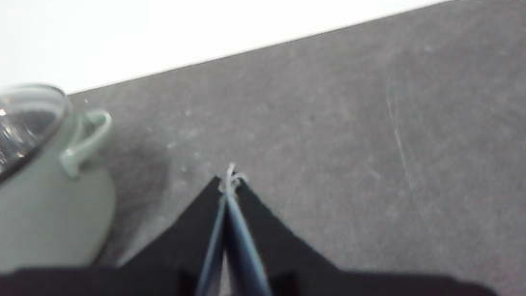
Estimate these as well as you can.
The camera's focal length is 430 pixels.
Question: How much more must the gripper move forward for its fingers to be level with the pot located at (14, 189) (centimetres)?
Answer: roughly 16.1 centimetres

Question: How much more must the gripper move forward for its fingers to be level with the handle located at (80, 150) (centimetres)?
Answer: roughly 20.9 centimetres

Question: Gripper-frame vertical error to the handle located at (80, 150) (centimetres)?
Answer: 9.7 centimetres down

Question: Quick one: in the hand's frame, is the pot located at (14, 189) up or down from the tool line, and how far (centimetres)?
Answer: 10.4 centimetres down

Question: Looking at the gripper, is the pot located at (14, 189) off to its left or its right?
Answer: left

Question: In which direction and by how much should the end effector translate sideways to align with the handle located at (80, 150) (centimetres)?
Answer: 12.4 centimetres left

